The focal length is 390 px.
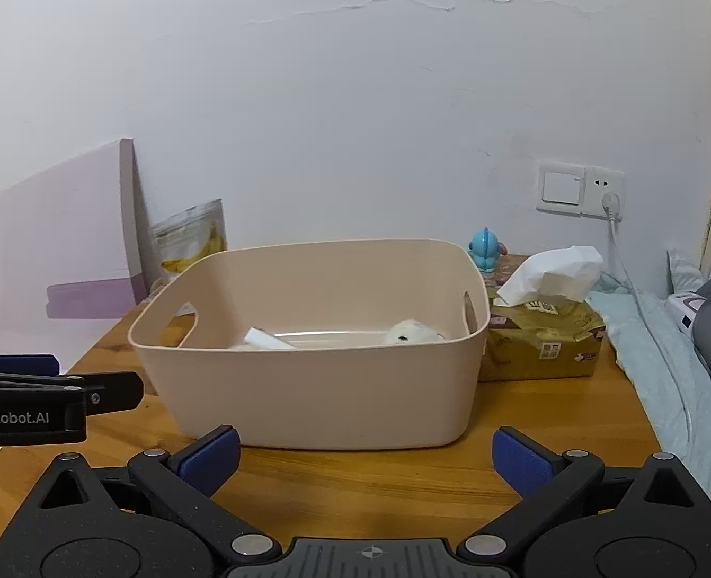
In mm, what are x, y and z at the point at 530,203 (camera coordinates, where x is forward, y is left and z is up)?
(626, -298, 155)

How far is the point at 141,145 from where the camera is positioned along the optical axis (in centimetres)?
70.4

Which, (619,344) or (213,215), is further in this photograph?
(213,215)

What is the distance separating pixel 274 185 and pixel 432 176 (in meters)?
0.281

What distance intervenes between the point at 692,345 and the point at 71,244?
1170 millimetres

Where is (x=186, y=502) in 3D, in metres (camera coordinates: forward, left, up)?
(0.064, 0.034, -0.041)

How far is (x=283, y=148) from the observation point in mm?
667

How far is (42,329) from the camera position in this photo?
2.768 ft

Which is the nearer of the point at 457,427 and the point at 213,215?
the point at 457,427

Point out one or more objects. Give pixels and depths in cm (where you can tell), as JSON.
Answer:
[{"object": "banana chips pouch", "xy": [193, 244], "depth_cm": 53.8}, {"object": "gold tissue box", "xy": [542, 337], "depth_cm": 34.1}, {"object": "beige plastic bin", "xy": [322, 390], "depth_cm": 26.6}, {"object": "wall socket", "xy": [601, 193], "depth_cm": 58.3}, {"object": "wooden table", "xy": [375, 480], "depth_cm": 28.4}, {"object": "small white box", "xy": [269, 339]}]

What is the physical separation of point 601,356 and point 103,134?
0.997 meters

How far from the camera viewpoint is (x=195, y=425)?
0.308 m

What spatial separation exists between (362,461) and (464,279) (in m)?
0.193

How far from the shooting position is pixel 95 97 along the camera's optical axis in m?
0.664

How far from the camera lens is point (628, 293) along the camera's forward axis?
19.70 inches

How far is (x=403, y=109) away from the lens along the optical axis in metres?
0.603

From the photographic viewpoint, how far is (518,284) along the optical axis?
0.371 m

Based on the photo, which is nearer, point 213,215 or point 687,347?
point 687,347
